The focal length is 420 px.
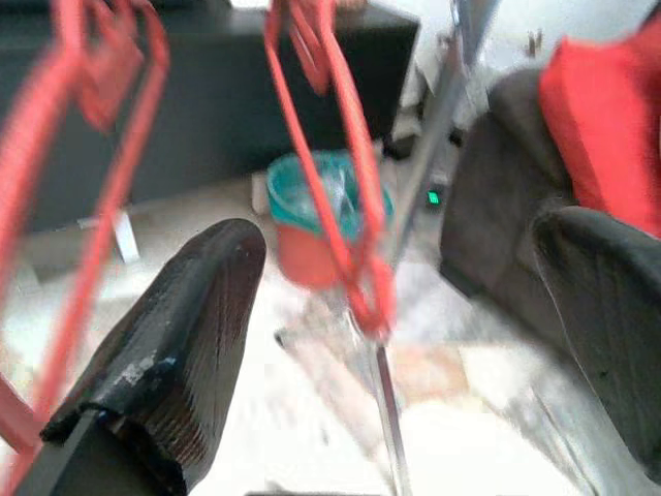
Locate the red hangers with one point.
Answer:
(331, 155)

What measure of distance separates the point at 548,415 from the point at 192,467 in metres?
1.006

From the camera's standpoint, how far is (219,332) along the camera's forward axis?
0.072 meters

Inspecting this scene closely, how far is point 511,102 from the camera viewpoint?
2.628ft

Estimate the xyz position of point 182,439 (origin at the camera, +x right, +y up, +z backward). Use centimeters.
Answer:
(-2.3, -3.0, -6.4)

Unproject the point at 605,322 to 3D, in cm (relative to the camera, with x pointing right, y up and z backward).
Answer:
(5.1, -1.4, -7.7)

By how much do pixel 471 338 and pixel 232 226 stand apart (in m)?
1.006

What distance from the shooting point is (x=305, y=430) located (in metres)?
0.774

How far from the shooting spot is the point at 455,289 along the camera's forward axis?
1114 mm

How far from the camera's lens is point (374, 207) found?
0.142 m

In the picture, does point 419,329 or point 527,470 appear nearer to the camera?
point 527,470

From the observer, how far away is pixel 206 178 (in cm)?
89.2

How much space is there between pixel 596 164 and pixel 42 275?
1.139 m

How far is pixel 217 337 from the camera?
71 mm

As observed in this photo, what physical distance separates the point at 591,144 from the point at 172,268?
77.2cm

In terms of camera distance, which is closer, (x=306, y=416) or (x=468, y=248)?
(x=306, y=416)

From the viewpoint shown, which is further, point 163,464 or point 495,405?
point 495,405

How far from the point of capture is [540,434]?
847 millimetres
